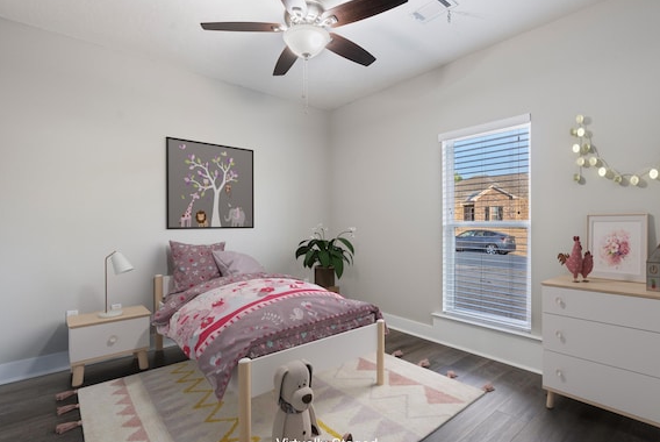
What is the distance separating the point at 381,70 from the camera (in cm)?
351

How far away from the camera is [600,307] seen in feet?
6.75

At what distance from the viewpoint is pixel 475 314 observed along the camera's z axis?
10.6 ft

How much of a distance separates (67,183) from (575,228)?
13.2 feet

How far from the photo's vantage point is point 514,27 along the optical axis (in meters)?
2.76

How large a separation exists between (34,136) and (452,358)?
3.90 meters

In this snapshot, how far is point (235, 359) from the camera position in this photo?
1.82 m

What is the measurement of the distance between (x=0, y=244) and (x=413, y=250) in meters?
3.55

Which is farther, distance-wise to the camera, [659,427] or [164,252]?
[164,252]

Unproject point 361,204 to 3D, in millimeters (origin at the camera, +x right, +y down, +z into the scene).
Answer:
(394, -208, 4292)

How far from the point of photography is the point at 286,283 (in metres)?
2.71

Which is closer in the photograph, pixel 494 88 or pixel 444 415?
pixel 444 415

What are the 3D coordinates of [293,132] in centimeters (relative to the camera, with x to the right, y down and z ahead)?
(-46, -112, 437)

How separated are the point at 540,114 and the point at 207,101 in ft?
10.2

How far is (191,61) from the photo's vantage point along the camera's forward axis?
3.28 metres

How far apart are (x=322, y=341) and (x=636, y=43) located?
2.84m

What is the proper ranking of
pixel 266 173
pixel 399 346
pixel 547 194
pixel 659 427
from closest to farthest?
pixel 659 427 < pixel 547 194 < pixel 399 346 < pixel 266 173

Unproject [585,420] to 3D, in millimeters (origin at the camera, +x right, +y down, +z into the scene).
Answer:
(1512, 1182, 2057)

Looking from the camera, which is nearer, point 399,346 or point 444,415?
point 444,415

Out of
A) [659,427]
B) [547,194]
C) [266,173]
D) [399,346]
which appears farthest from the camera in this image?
[266,173]

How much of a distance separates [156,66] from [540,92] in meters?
3.40

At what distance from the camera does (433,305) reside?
351 cm

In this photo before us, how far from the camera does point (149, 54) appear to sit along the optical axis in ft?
10.4
